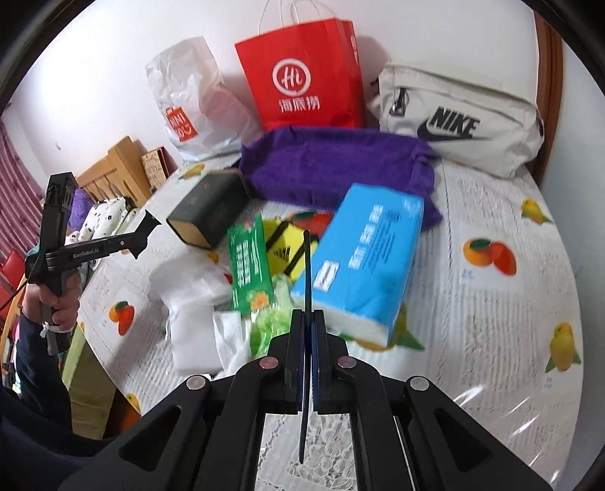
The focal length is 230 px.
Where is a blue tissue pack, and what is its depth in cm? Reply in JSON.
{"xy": [362, 258], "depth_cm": 19.4}
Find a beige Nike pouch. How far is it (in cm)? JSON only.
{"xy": [473, 123], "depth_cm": 27.7}
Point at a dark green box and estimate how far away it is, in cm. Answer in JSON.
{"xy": [202, 219], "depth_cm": 29.0}
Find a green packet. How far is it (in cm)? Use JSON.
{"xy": [253, 289], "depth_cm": 22.9}
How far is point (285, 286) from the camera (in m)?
0.218
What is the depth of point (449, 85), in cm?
27.2
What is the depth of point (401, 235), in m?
0.201
